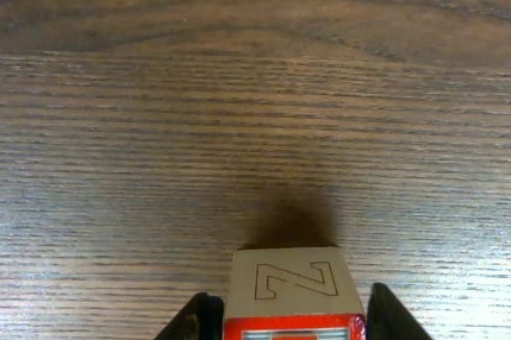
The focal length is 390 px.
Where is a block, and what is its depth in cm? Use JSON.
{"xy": [294, 314], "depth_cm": 8.0}
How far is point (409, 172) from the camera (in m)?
0.104
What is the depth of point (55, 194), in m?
0.104
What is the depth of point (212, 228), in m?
0.108
